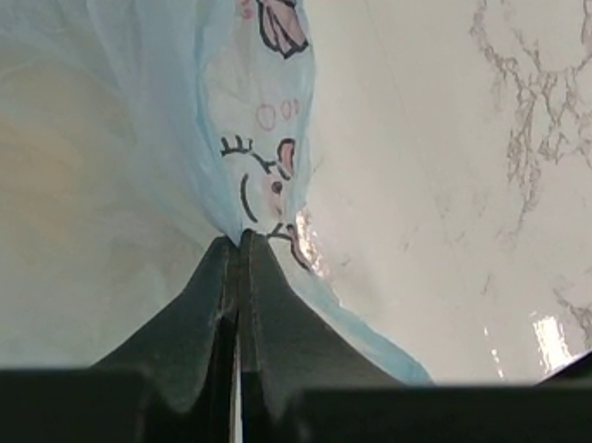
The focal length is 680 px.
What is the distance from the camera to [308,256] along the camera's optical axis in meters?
0.37

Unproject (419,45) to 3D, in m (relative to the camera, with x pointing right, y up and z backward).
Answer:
(0.068, 0.097, -0.372)

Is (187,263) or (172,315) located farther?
(187,263)

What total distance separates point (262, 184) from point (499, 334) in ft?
0.60

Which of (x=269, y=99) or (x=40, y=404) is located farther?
(x=269, y=99)

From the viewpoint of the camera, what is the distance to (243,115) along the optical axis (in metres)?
0.34

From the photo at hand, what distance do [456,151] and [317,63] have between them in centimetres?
9.9

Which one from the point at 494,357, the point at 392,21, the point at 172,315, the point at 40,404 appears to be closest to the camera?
the point at 40,404

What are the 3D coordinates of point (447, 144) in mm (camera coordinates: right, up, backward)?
(85, 44, -390)

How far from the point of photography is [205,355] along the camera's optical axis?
8.4 centimetres

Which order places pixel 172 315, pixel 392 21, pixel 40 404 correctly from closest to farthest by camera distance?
pixel 40 404 < pixel 172 315 < pixel 392 21

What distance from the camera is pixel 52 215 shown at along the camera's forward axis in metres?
0.33

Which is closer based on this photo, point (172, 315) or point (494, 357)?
point (172, 315)

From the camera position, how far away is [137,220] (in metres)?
0.34

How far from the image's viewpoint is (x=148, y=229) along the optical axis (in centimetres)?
33.7

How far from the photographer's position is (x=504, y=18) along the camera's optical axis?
1.270 ft

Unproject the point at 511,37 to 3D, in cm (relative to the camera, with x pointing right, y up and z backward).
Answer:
(12.4, 10.6, -39.2)

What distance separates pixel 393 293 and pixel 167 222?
0.14 meters

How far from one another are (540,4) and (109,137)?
25.7cm

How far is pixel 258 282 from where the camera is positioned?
0.11 meters

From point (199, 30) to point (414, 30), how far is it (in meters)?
0.12

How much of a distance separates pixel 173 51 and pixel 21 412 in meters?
0.31

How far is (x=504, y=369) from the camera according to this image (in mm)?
434
